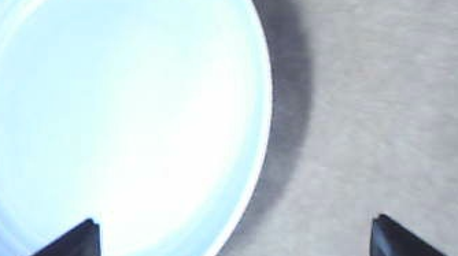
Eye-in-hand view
side-to-side offset of the plate located at (92, 104) from fingertips
Use m.
Answer:
Left 0.072 metres.
Suppose you drive the end effector forward by 0.3 metres. Would you still come up short of the plate located at (92, 104)? Reply YES or NO.
Answer:
NO.
